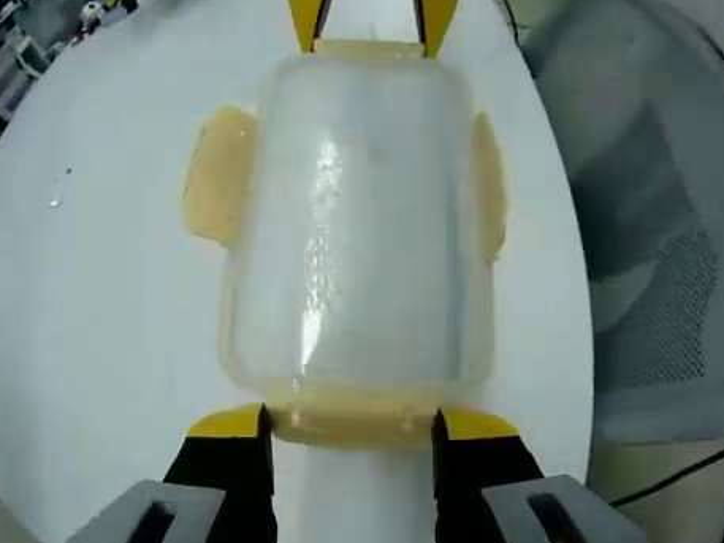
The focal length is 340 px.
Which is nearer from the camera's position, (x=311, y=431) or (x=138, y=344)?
(x=311, y=431)

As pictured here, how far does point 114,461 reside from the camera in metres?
0.20

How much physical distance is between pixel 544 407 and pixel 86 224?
0.47 meters

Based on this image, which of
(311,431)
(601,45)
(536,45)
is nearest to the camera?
(311,431)

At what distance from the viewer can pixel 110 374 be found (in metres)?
0.22

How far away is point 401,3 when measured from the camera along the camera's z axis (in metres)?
0.37

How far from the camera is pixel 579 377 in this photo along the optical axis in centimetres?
19.8

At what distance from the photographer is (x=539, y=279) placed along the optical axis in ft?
0.74

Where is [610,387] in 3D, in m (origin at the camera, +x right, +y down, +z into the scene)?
(0.189, 0.091, 0.193)

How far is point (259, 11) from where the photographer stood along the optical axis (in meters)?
0.39

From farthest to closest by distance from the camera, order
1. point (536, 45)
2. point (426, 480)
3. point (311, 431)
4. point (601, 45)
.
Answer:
point (536, 45), point (601, 45), point (426, 480), point (311, 431)

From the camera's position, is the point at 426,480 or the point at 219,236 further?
the point at 426,480

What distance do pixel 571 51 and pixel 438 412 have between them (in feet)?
1.25

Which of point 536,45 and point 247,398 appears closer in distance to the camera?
point 247,398

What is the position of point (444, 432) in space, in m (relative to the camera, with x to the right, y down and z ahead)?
(0.025, 0.049, 0.090)

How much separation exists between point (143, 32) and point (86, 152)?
35.1cm

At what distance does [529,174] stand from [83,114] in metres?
0.64

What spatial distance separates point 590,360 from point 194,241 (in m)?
0.33

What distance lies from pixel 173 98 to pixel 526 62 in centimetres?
44.7

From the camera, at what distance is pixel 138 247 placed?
26.2 centimetres

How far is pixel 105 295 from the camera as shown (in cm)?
24.8

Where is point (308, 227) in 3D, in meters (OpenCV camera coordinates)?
(-0.023, -0.019, 0.144)

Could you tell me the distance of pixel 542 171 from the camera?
25.5cm
